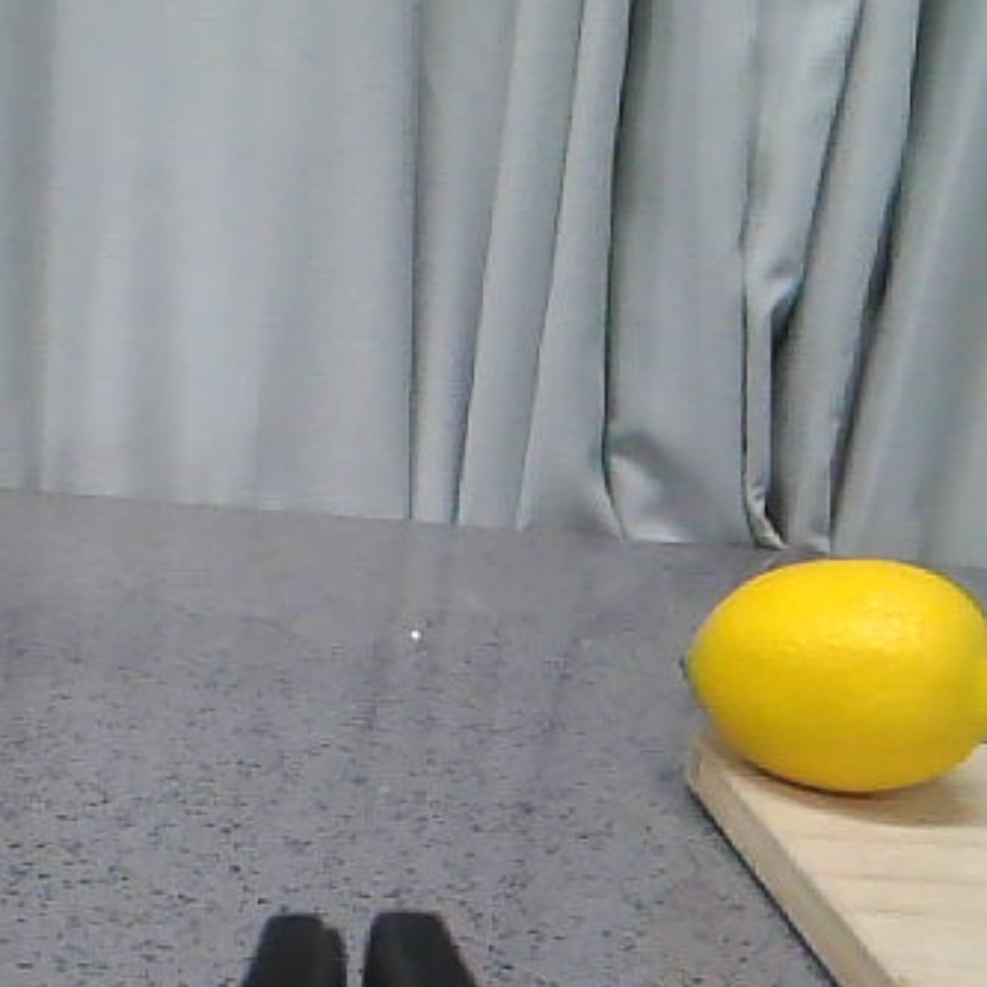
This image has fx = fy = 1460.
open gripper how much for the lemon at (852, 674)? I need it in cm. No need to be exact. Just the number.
8
